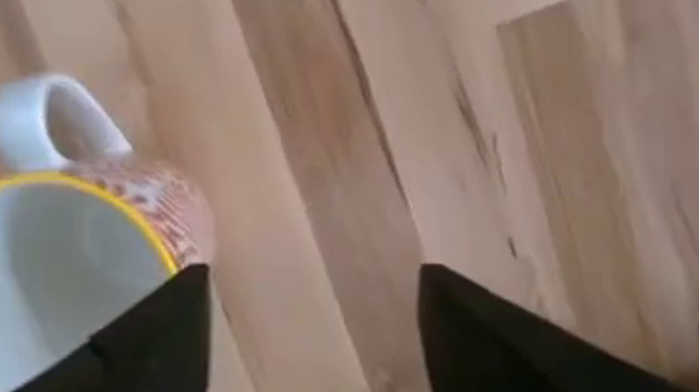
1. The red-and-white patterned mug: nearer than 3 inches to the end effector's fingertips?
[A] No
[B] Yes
[A]
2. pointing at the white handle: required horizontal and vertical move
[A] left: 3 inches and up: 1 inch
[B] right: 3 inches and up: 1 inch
[A]
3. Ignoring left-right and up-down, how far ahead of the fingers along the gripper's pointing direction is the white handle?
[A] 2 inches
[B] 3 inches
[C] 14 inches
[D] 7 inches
[B]
